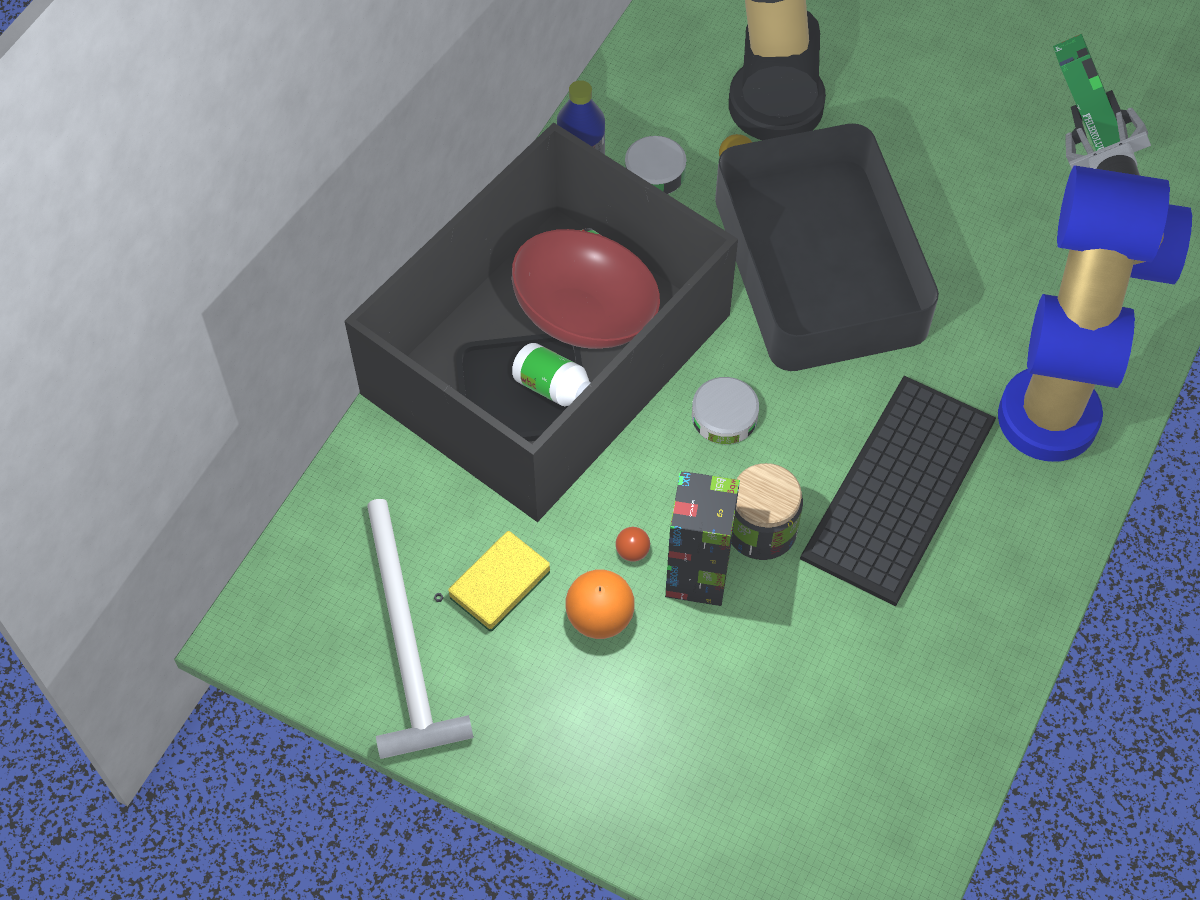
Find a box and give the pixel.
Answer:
[701, 537]

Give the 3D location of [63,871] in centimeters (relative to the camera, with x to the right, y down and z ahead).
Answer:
(-88.7, 69.7, 300.4)

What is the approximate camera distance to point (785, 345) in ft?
7.646

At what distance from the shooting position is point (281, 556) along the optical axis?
2243 mm

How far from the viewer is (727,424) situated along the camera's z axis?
7.534ft

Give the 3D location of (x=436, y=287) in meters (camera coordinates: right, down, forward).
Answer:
(-0.211, -0.209, 2.341)

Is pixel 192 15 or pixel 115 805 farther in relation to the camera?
pixel 115 805

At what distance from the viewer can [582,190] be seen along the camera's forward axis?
242.3cm

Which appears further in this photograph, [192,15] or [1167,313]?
[1167,313]

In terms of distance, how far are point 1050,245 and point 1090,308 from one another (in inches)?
14.89

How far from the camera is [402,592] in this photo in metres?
2.194

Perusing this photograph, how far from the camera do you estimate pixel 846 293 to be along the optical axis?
7.991ft

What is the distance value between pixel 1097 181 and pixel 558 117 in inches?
28.35

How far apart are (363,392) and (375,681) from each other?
1.308 feet

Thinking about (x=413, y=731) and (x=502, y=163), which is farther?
(x=502, y=163)

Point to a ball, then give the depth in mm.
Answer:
[632,544], 2205 mm

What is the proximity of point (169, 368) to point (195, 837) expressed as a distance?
90.4cm

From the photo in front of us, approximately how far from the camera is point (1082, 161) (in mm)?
2365

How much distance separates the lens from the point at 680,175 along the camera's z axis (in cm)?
250.4
